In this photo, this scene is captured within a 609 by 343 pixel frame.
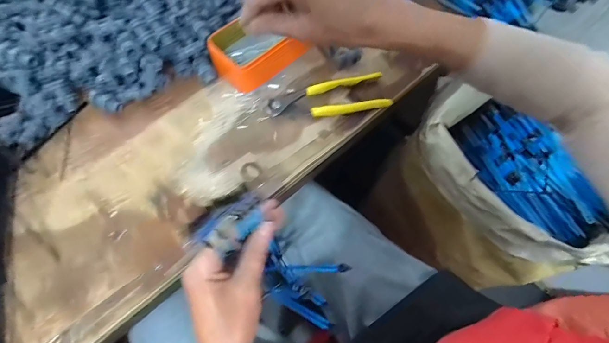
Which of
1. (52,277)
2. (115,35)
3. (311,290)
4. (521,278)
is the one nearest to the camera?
(52,277)

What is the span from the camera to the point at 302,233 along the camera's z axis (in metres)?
0.454

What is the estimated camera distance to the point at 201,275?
10.53 inches

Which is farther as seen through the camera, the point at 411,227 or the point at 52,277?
the point at 411,227

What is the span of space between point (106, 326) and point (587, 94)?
1.678 feet

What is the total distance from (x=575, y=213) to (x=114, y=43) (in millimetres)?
792

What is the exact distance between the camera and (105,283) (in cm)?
34.5

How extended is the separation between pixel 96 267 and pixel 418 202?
499mm

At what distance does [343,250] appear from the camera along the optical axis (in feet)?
1.461

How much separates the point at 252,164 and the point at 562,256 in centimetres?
44.6

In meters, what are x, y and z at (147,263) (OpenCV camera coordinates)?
(-0.168, 0.099, 0.353)

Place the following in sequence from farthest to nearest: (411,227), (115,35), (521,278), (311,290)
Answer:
(411,227) > (521,278) > (311,290) > (115,35)

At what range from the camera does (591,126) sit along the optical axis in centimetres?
31.0

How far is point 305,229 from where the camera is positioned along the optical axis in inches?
17.72

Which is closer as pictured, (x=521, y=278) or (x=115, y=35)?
(x=115, y=35)

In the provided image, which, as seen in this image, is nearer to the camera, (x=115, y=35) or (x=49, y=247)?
(x=49, y=247)

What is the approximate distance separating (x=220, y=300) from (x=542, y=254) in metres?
0.456

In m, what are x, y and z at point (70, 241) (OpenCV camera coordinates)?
(-0.255, 0.076, 0.360)

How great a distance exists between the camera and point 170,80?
0.449m

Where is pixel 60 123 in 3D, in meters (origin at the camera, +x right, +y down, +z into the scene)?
(-0.303, -0.059, 0.408)

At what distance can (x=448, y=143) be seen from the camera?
468 mm

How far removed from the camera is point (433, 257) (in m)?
0.633

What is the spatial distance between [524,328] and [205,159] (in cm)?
35.2
